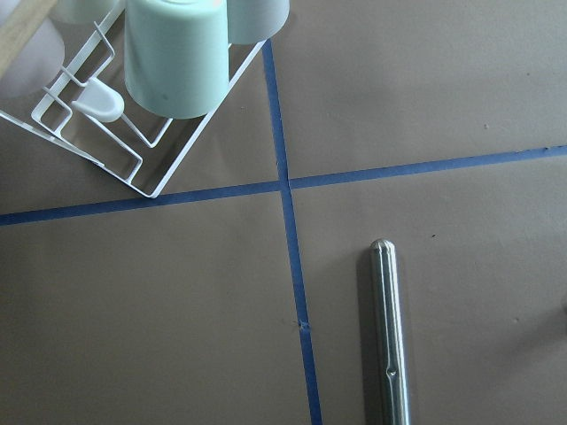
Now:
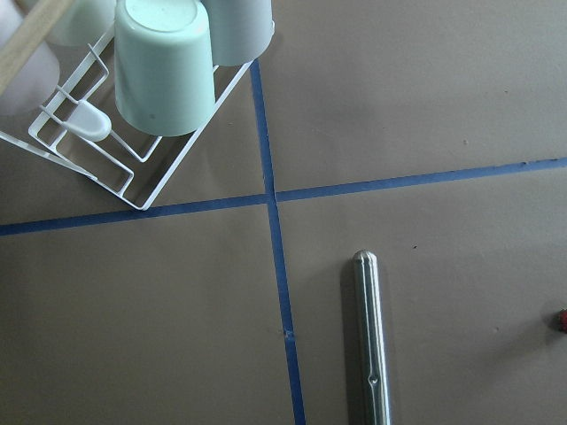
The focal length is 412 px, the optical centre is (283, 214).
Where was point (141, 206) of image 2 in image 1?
[150, 194]
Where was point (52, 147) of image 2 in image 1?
[56, 132]
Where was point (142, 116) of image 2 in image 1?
[154, 97]
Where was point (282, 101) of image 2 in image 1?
[295, 83]
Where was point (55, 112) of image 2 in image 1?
[59, 95]
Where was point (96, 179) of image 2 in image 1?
[102, 165]
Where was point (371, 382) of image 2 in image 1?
[389, 375]
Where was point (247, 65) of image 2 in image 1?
[260, 44]
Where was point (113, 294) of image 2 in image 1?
[122, 285]
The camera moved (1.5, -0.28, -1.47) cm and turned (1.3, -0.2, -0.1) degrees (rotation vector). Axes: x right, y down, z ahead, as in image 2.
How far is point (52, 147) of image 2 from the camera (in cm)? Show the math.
In image 1: (56, 132)
Lens distortion: small
Without the rotation = (56, 132) rotated by (-1.3, 0.2, 0.1) degrees = (59, 141)
Parallax in x = 59 - 52 = 7 px, too small to triangulate
Depth by eye ≈ 39.2 cm
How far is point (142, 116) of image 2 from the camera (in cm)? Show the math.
In image 1: (154, 97)
Lens distortion: small
Without the rotation = (154, 97) rotated by (-1.3, 0.2, 0.1) degrees = (157, 107)
Parallax in x = 157 - 142 = 15 px
Pixels from centre = 157 - 283 = -126 px
Depth = (focal length · move right - pixels from centre · move ahead) / parallax = (412 · 1.5 - (-126) · (-1.47)) / 15 = (618 - 185.22) / 15 = 432.78 / 15 = 28.9 cm
